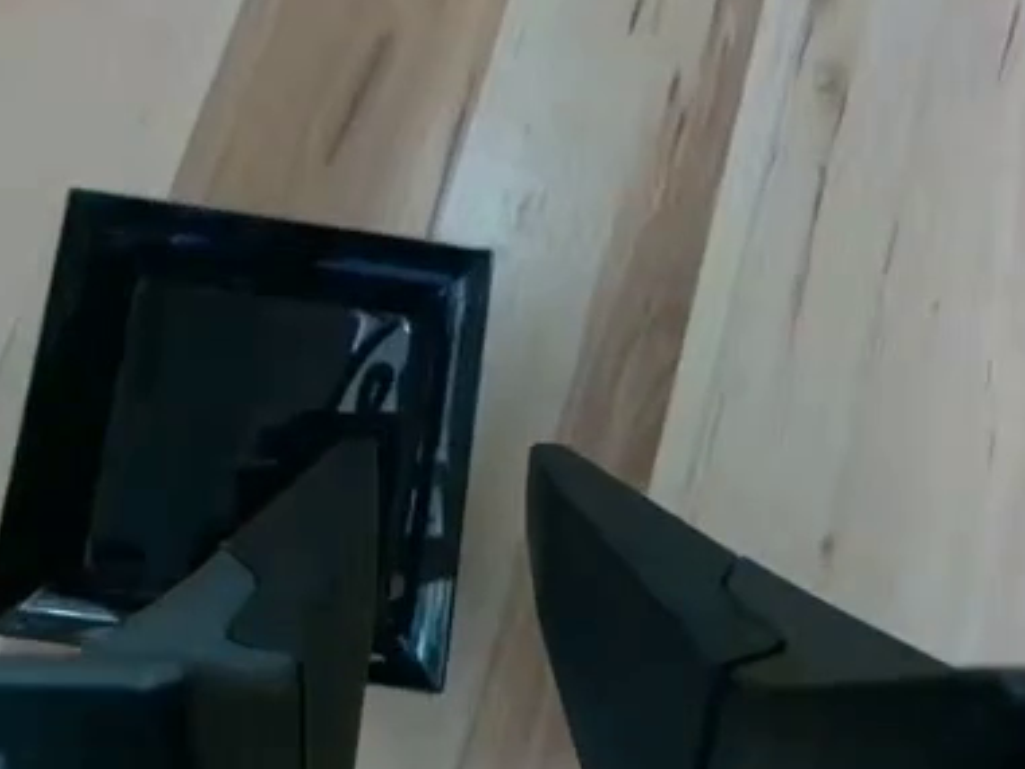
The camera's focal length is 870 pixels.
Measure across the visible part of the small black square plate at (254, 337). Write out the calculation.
Actual size ≈ 5.9 cm
Edge pixels: (24, 410), (466, 473)
Size in pixels = √((466 − 24)² + (473 − 410)²) = 446 px
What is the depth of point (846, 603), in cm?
13.3
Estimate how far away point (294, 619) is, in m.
0.062
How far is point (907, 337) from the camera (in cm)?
14.2
